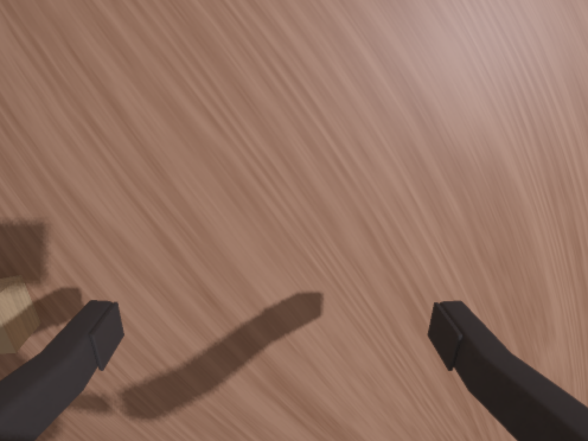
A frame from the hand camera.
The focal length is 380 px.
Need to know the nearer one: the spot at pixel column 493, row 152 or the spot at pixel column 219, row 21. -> the spot at pixel column 219, row 21
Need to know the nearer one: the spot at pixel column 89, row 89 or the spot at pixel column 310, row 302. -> the spot at pixel column 89, row 89
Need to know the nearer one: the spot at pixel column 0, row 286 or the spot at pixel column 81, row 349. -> the spot at pixel column 81, row 349
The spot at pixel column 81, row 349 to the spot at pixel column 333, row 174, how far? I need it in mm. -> approximately 112 mm
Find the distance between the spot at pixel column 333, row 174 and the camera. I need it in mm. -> approximately 154 mm
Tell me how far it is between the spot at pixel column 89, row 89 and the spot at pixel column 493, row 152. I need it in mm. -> approximately 176 mm
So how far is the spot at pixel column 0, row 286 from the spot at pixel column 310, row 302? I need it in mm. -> approximately 147 mm
